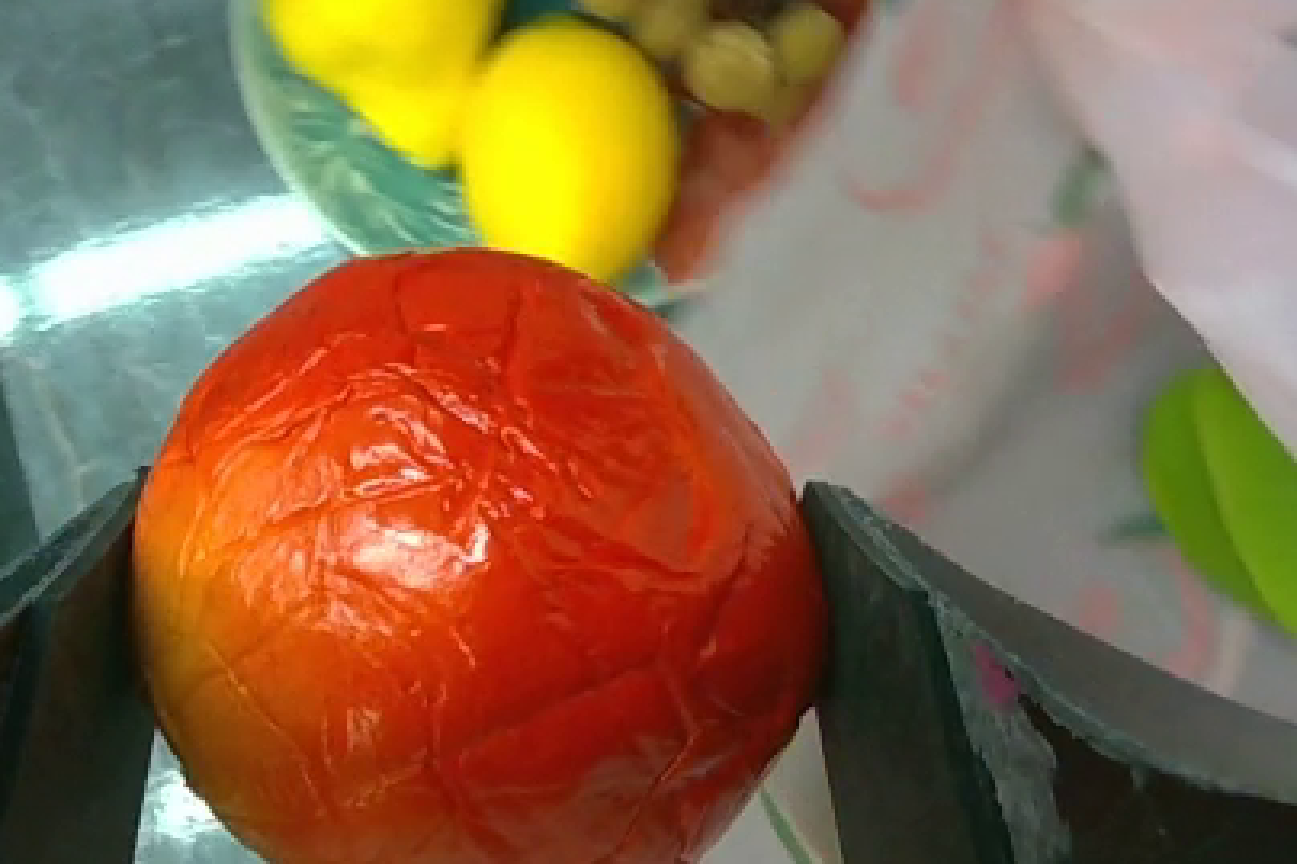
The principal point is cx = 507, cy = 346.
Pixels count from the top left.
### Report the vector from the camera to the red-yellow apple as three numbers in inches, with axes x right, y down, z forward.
(-0.1, 0.8, 4.3)

